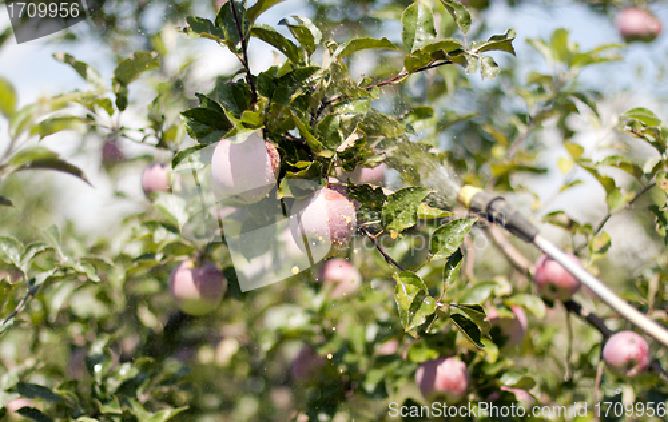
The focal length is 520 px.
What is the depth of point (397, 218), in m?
0.477
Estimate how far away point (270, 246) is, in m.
0.542
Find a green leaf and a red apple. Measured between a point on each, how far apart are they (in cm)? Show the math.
Green leaf: pixel (43, 162), depth: about 47.4 cm
Red apple: pixel (245, 170), depth: about 46.0 cm
Offset across the image: about 18.6 cm
Depth offset = 47.4 - 46.0 = 1.4 cm
Straight-line distance = sqrt(offset across the image^2 + depth offset^2) = sqrt(18.6^2 + 1.4^2) = 18.7 cm
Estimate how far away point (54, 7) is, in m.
0.699
